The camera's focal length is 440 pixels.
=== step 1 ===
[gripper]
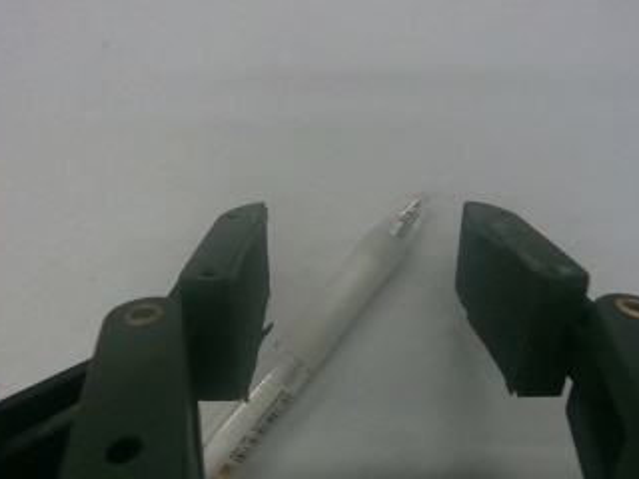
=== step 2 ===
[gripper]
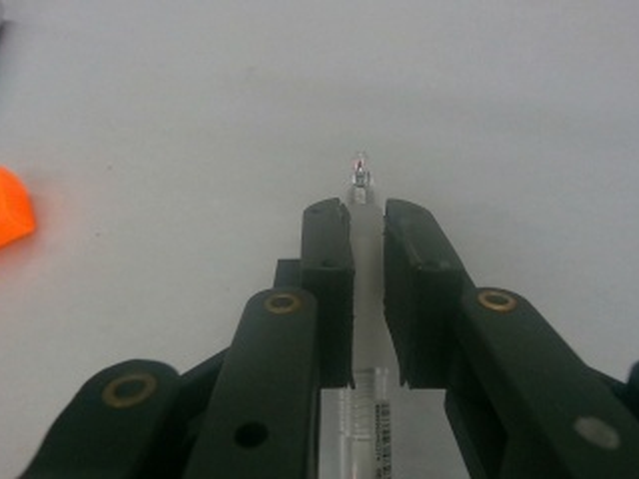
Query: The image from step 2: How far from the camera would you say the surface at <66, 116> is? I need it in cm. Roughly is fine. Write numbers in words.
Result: Seventeen centimetres
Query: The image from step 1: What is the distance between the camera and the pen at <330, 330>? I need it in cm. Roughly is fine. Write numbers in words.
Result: Eleven centimetres
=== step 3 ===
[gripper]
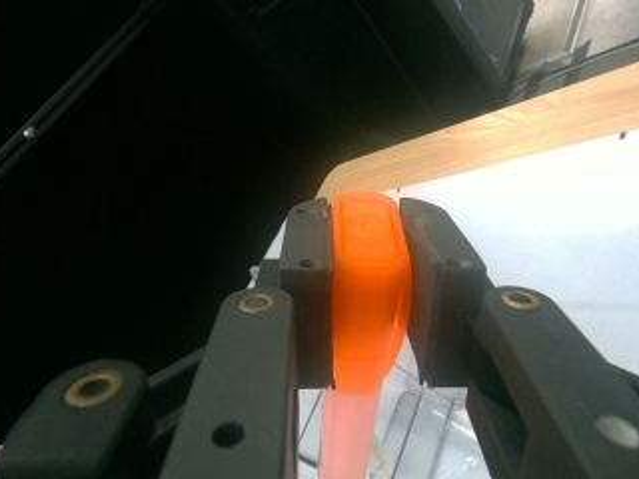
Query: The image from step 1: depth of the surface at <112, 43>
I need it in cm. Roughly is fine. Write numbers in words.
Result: Sixteen centimetres
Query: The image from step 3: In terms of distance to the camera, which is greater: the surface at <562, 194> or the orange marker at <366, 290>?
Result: The surface at <562, 194>
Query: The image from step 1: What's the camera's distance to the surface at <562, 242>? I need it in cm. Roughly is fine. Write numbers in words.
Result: Twelve centimetres
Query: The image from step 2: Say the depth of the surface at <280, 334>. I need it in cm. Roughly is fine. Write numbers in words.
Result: Seven centimetres
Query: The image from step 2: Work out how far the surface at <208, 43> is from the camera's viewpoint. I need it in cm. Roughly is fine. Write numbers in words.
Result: Eighteen centimetres
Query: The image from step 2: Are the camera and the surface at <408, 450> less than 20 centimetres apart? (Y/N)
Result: Y
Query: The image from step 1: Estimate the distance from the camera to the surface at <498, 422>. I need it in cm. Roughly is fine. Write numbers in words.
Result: Ten centimetres
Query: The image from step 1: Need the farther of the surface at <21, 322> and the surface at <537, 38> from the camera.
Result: The surface at <537, 38>
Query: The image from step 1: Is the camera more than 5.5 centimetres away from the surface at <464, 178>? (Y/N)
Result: Y
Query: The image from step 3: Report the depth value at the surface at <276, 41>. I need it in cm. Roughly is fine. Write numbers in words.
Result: One hundred twenty-nine centimetres
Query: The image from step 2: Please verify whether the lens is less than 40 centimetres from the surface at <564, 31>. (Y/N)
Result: Y
